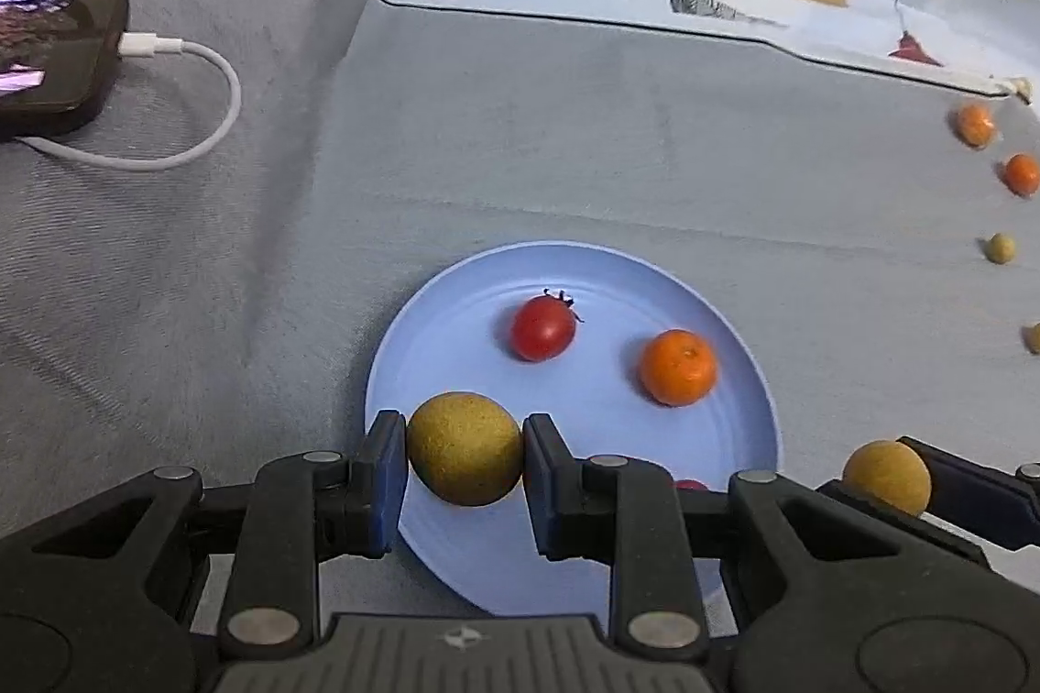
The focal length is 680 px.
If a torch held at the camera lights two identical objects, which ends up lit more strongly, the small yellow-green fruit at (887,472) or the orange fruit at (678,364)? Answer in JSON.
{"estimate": "the small yellow-green fruit"}

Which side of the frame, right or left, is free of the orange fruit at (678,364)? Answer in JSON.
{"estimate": "left"}

